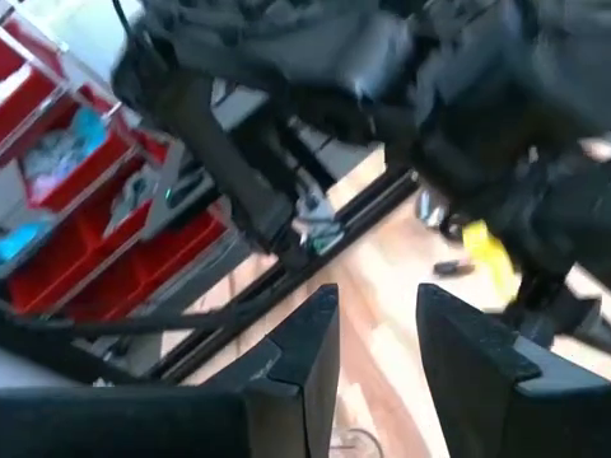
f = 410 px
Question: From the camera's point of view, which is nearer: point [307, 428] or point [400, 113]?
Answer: Point [307, 428].

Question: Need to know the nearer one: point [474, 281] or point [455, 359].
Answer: Point [455, 359].

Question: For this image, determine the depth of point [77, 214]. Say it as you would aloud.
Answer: Two thousand two hundred ninety-eight millimetres.

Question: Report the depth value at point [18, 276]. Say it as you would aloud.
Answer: Two thousand four hundred fifty-three millimetres.

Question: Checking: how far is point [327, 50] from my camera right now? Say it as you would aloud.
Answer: Two hundred forty-two millimetres.

